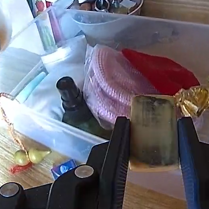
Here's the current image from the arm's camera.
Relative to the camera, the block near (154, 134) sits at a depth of 117 mm.
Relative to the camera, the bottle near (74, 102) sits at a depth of 188 mm.
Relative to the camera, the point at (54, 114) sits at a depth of 221 mm.
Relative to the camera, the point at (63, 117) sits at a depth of 201 mm.
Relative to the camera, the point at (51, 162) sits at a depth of 254 mm.
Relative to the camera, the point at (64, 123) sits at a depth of 184 mm.
